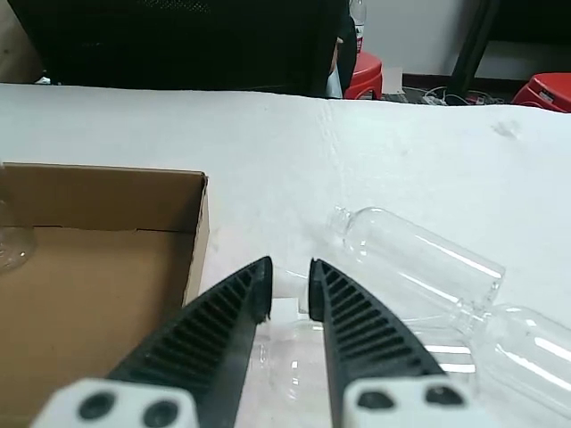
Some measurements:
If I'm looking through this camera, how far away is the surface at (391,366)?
around 3.5 inches
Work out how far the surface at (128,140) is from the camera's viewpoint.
around 14.3 inches
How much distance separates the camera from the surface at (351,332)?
around 4.0 inches
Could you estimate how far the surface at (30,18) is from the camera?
around 20.8 inches
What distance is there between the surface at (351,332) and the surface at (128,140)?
around 12.7 inches
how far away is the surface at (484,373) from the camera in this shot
around 9.1 inches
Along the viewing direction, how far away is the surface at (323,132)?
around 16.2 inches
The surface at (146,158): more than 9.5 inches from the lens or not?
yes
